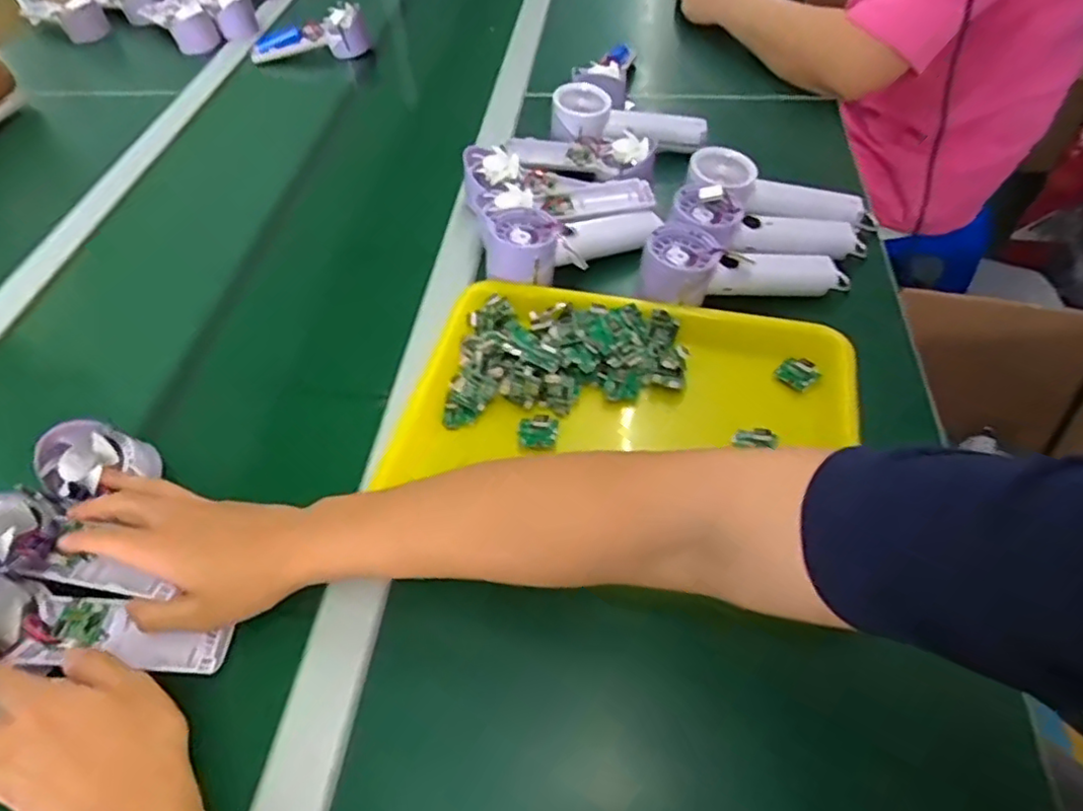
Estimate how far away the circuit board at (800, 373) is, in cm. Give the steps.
Edge pixels: (774, 375), (821, 375)
Actual size ≈ 3.9 cm
Size in pixels = 821 − 774 = 47 px
Focal length ≈ 640 px
Depth = focal length × actual size / size in pixels = 640 × 3.9 / 47 = 53.1 cm
